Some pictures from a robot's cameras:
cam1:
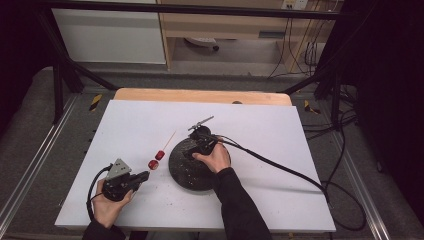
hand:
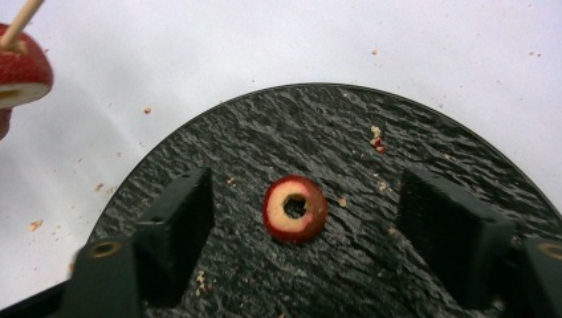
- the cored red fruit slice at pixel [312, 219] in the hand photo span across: 1.1 inches
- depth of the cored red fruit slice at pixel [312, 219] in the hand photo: 4.7 inches
